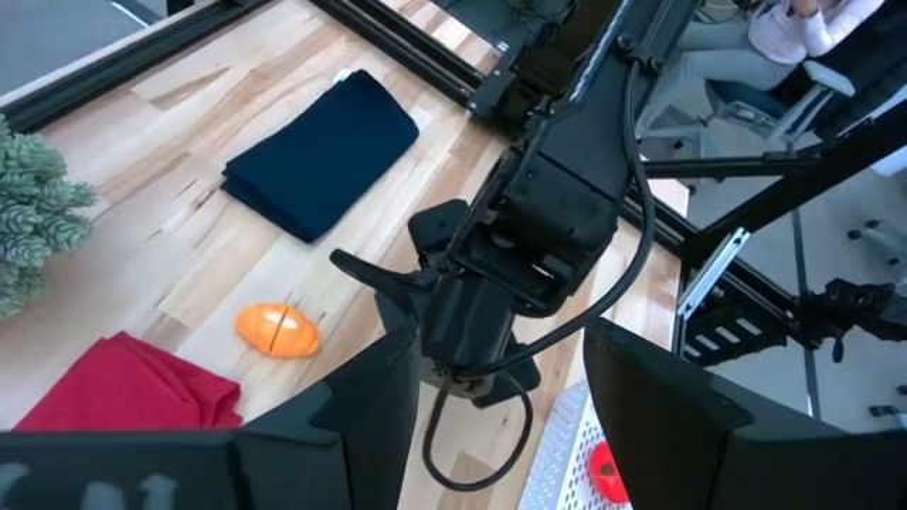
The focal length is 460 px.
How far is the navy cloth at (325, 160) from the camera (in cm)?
53.3
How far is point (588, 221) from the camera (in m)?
0.252
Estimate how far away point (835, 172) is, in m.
0.550
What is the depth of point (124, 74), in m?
0.474
